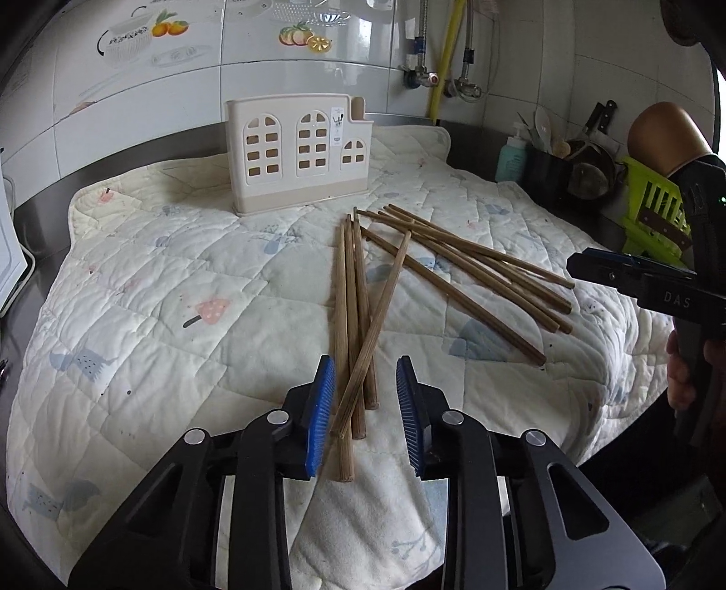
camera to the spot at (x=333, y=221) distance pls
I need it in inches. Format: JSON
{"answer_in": 11.7}
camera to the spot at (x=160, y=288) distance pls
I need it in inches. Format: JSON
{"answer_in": 7.5}
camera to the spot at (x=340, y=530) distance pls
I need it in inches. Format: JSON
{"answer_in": 3.3}
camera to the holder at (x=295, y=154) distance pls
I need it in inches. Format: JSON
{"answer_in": 11.6}
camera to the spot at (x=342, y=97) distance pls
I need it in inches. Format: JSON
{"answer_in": 11.0}
